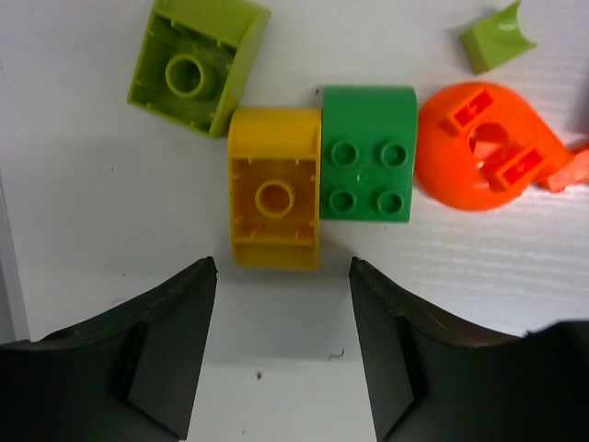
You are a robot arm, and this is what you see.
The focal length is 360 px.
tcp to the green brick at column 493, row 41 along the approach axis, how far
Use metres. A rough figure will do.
Approx. 0.04m.
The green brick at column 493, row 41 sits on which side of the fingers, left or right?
The green brick at column 493, row 41? right.
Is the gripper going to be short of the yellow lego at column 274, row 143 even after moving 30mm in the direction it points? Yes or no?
No.
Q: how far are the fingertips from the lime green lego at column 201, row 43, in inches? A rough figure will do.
Around 3in, I'd say.
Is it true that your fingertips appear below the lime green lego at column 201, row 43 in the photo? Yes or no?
Yes.
